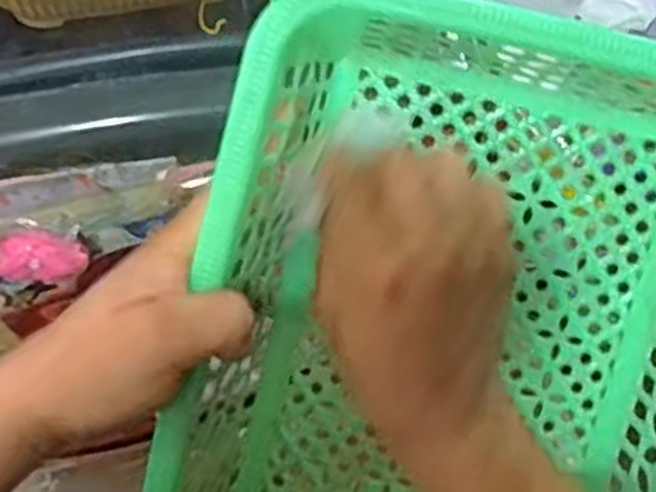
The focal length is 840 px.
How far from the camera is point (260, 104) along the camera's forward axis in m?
0.30

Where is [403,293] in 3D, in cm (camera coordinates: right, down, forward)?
(2.9, 1.7, 31.3)

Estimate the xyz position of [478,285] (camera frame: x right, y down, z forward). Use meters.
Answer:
(0.060, 0.015, 0.330)

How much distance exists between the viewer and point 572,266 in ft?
1.26

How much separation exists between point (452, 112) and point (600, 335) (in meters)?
0.13

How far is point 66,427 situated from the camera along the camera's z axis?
0.32 metres

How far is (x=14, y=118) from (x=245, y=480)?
13.38 inches

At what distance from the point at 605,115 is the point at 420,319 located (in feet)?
0.43

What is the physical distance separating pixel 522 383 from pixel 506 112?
130 millimetres

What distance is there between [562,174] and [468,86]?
0.06 m

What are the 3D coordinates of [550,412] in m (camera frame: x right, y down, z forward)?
(0.108, 0.079, 0.407)

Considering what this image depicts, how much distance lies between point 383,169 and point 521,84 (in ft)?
0.26

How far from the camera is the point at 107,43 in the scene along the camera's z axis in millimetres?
645

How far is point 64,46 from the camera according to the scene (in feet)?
2.10

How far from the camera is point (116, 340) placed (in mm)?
308

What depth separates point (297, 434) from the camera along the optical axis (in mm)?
427

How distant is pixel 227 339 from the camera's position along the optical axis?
314 millimetres

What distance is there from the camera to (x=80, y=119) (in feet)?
2.11
